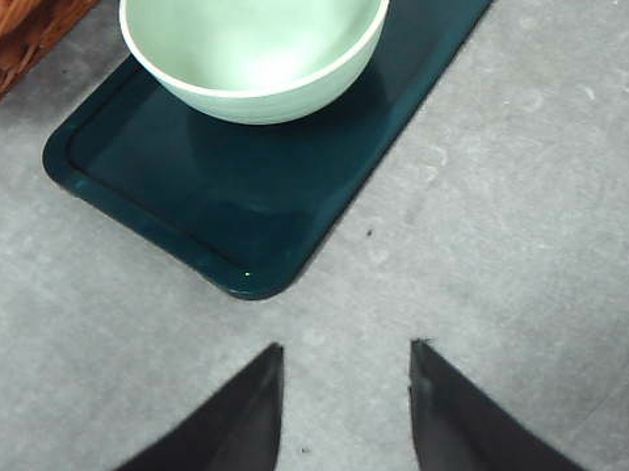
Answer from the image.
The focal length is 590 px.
For this image, determine the depth of the bowl at (258, 16).
Answer: Roughly 0.341 metres.
Depth to the surface at (84, 64), please.
Answer: Looks like 0.367 metres.
Please tell me the depth of the surface at (372, 255) as seen from the camera.
Answer: It's 0.293 metres away.
What's the camera's distance to the surface at (317, 242)?
Answer: It's 0.293 metres away.
Distance of the surface at (410, 308) relative to the bowl at (258, 16)?
Answer: I get 0.189 metres.
Estimate the distance from the camera to the surface at (84, 344).
Answer: The depth is 0.292 metres.
